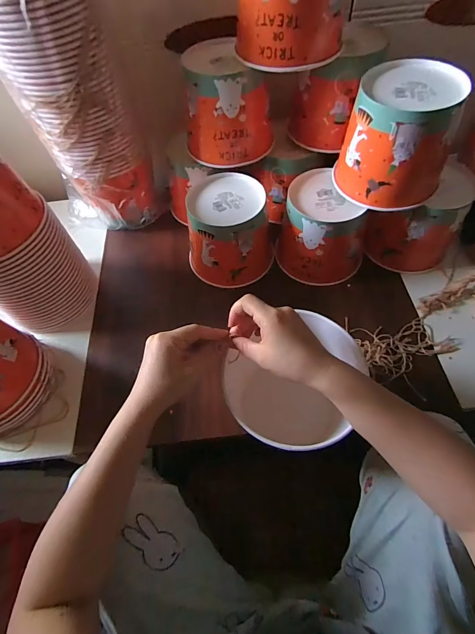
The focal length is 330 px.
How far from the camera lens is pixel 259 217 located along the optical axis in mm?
534

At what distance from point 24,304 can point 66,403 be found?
17.4cm

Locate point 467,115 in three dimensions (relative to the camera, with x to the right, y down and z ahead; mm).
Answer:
(469, -410, 675)

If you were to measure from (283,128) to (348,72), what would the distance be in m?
0.164

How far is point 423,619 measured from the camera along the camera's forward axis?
0.366 metres

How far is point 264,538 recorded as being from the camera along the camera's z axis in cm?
73.5

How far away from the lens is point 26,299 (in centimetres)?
52.8

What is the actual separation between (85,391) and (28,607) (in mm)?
287

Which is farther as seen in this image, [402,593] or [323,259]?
[323,259]

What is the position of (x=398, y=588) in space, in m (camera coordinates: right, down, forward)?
(0.188, 0.316, 0.387)

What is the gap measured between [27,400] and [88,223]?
40.4cm

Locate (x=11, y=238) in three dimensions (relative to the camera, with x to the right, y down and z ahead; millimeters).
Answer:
(-307, -106, 450)

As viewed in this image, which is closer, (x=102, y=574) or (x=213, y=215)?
(x=102, y=574)

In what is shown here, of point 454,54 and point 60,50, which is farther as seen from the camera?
point 454,54

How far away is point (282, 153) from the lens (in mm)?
642

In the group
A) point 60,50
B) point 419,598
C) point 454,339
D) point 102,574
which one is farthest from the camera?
point 454,339

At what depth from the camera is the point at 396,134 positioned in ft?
1.375

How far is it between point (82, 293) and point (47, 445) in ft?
0.854

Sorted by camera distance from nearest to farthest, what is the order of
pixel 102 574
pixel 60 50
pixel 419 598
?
pixel 102 574
pixel 419 598
pixel 60 50

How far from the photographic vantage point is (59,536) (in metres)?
0.302

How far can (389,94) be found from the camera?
0.435 m

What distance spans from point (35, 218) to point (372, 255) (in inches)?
22.19

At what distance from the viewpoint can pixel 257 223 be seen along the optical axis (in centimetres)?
54.1
